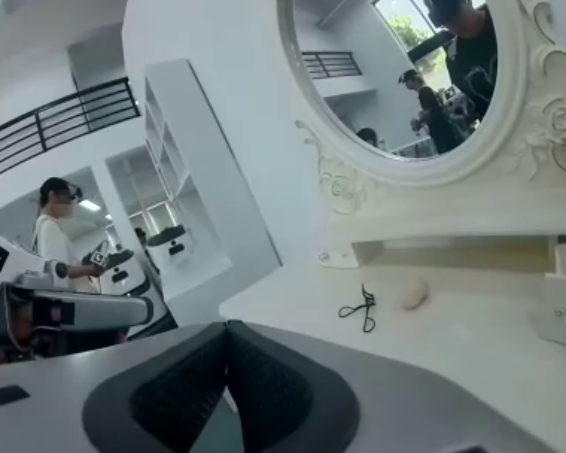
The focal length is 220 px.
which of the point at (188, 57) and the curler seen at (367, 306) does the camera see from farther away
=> the point at (188, 57)
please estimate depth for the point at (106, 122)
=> about 235.8 centimeters
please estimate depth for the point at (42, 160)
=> about 182.0 centimeters
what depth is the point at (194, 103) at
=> about 101.8 centimeters
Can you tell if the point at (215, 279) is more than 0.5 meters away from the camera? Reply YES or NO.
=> YES
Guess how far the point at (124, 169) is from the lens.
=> about 266.8 centimeters
